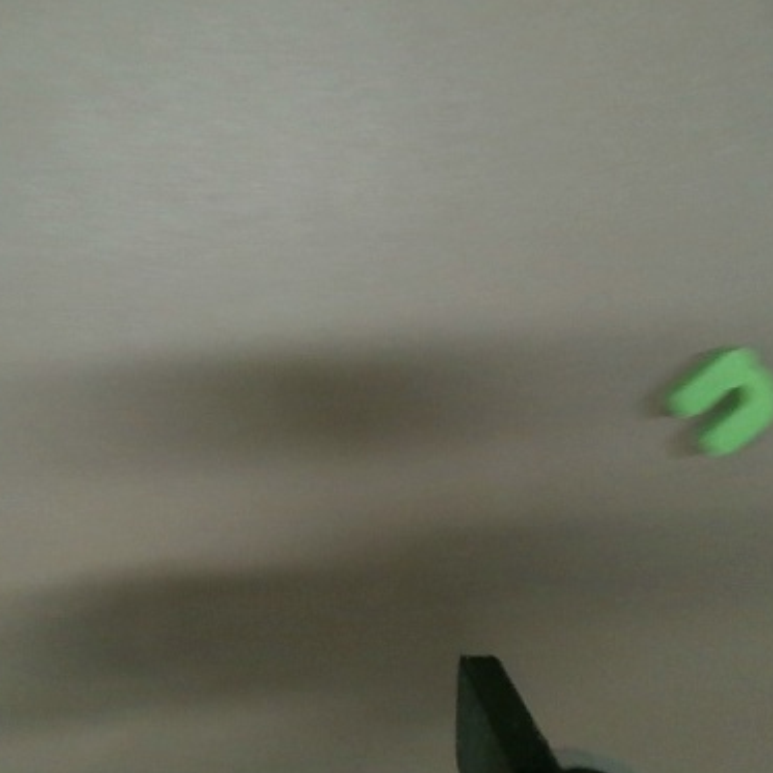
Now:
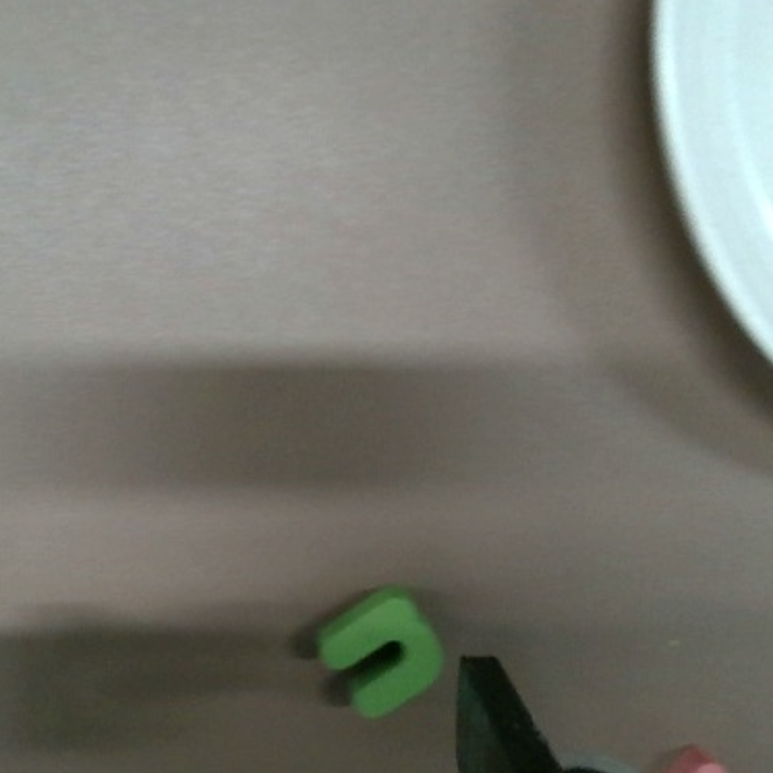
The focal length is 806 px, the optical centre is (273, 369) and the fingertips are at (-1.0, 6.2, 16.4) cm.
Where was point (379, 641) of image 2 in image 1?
[723, 389]
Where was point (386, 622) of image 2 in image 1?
[727, 372]
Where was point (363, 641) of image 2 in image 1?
[710, 388]
